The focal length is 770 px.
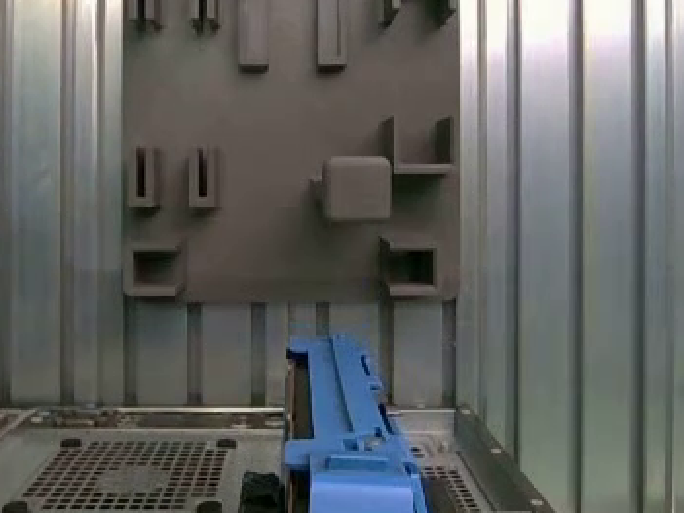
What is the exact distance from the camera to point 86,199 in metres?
0.469

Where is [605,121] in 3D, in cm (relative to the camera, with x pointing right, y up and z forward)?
(16.5, 8.5, 48.8)

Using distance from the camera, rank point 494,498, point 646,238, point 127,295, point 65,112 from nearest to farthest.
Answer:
point 494,498, point 127,295, point 65,112, point 646,238

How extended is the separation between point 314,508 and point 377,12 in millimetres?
385

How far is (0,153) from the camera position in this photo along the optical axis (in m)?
0.462

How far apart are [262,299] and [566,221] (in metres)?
0.196

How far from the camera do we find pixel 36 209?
46.7 centimetres

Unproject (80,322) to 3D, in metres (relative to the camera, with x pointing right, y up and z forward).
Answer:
(-0.162, -0.041, 0.475)

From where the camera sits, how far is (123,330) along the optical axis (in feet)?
1.566

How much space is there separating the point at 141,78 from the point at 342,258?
0.540 feet

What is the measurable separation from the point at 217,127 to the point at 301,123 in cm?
5.1

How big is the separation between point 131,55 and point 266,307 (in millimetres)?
175

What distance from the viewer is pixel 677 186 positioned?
1.623 ft

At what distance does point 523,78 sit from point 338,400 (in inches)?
13.67

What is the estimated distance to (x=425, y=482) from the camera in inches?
5.91

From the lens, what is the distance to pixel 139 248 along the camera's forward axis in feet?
1.410

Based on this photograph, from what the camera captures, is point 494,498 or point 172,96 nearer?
point 494,498

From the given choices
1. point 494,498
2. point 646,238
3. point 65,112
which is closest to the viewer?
point 494,498

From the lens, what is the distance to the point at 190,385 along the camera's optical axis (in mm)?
485

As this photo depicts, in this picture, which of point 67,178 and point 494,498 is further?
point 67,178

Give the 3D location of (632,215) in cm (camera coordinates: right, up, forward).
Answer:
(18.2, 2.6, 49.4)

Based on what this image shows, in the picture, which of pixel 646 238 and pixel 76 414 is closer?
pixel 76 414

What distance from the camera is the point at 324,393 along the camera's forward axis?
7.56 inches
